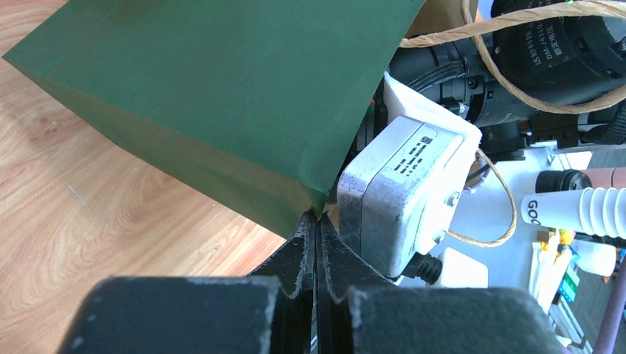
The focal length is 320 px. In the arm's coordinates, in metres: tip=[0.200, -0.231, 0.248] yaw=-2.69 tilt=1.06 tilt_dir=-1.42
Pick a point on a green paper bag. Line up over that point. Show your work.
Green paper bag: at (224, 86)
Spot straight below the gripper: (315, 217)
Gap right in the image ≈ -0.043 m
Gap up in the image ≈ 0.058 m
Image right, in the arm's axes = (cos(yaw), sin(yaw)) = (cos(-2.69), sin(-2.69)) = (-0.900, -0.436)
Image up, in the arm's axes = (-sin(yaw), cos(yaw)) = (0.436, -0.900)
Move = gap right * image right + gap up * image up = -0.043 * (-0.900, -0.436) + 0.058 * (0.436, -0.900) = (0.064, -0.033) m
New position = tip + move = (0.200, -0.231) + (0.064, -0.033) = (0.264, -0.264) m
Distance to move = sqrt(0.064^2 + (-0.033)^2) = 0.072 m
Already lined up (within 0.02 m)? 0.072 >= 0.02, so no
